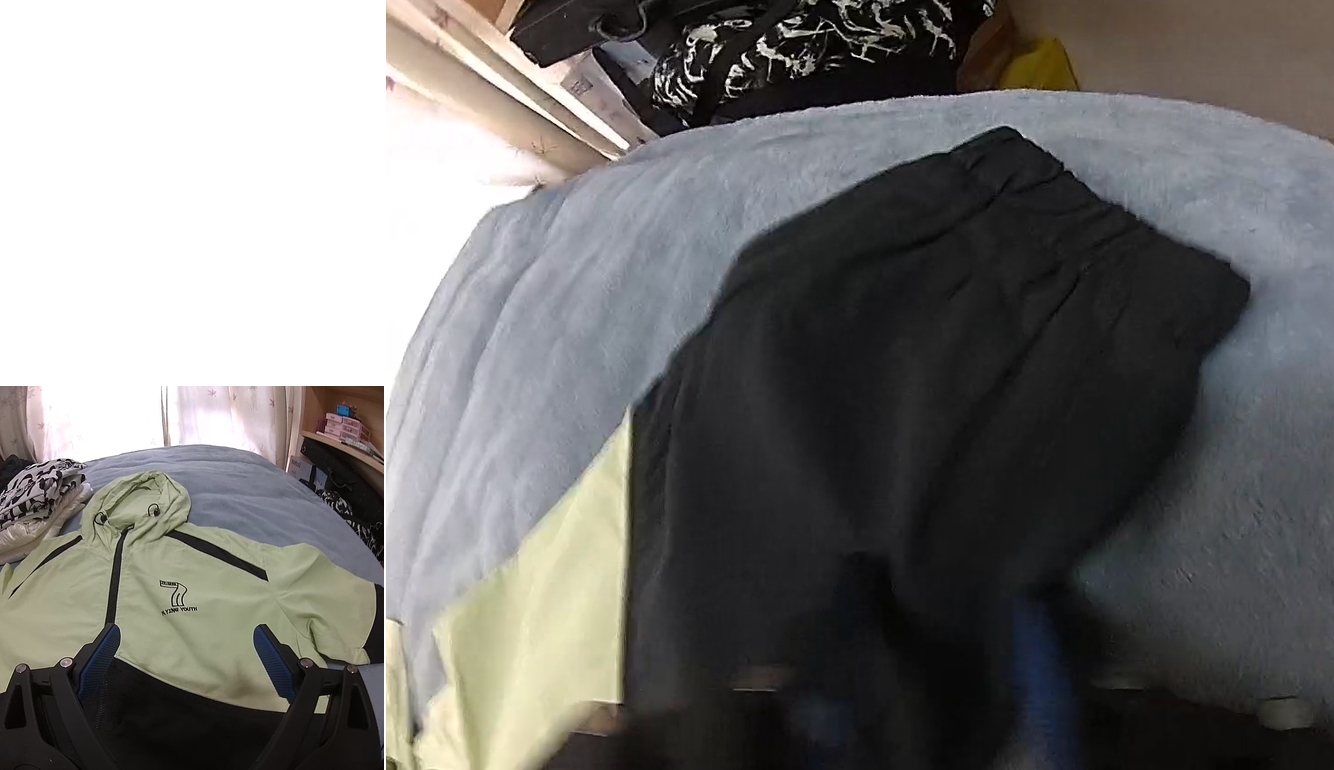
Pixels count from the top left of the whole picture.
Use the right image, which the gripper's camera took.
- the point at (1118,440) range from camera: 11 cm
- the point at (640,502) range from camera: 19 cm
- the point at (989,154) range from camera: 17 cm
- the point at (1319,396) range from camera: 9 cm
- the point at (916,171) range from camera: 17 cm
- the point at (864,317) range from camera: 16 cm
